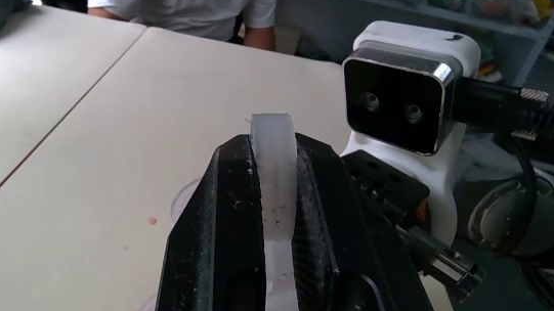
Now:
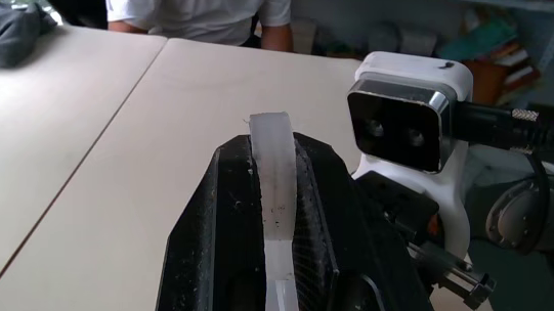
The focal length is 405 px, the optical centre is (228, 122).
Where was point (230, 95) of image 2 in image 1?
[206, 87]
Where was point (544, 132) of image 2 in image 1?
moved
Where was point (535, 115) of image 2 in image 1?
moved
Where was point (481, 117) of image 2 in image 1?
moved
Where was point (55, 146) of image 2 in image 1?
[15, 123]
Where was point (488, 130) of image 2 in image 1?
moved
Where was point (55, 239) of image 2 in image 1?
[3, 218]
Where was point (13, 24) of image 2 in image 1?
out of view
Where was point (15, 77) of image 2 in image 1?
out of view
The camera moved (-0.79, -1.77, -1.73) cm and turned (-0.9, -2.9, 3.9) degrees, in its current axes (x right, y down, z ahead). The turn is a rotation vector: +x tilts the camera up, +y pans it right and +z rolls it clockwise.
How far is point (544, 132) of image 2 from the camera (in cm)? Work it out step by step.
In image 1: it moved, so can't triangulate
Depth ≈ 14.5 cm
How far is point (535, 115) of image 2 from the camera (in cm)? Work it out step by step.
In image 1: it moved, so can't triangulate
Depth ≈ 14.7 cm
